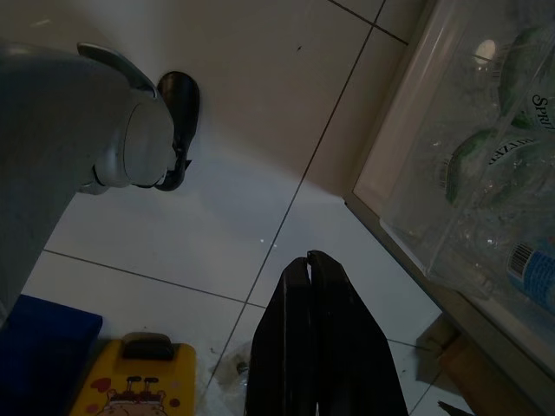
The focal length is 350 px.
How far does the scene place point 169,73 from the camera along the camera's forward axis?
1.813 feet

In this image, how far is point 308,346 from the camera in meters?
0.070

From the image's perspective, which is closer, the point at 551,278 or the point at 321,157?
the point at 551,278

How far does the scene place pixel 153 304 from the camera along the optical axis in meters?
0.706

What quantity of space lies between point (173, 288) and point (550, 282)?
62.8 cm

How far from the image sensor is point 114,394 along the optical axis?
60.5 centimetres

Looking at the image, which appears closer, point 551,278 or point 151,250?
point 551,278

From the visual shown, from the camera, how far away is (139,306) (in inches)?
27.69

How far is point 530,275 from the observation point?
226 mm

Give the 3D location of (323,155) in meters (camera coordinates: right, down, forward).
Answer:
(0.084, -0.086, 0.643)

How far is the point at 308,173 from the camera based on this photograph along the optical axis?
2.140 feet

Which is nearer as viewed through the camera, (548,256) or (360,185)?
(548,256)

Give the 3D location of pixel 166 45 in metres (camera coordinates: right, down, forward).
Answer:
(-0.174, -0.247, 0.549)

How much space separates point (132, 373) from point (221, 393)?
0.774 feet

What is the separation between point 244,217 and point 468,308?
44.5 cm

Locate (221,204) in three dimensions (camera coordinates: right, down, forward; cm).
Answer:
(-10.4, 0.3, 65.3)

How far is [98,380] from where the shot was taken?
2.045 ft

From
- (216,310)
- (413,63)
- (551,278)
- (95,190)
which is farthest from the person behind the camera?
(216,310)

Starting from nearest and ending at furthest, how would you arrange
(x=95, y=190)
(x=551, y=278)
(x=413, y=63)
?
(x=551, y=278)
(x=95, y=190)
(x=413, y=63)

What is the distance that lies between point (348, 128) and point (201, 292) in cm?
43.1

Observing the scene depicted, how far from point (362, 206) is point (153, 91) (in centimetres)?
35.3

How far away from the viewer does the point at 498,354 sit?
0.822 ft

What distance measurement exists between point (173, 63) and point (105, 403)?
1.890 feet
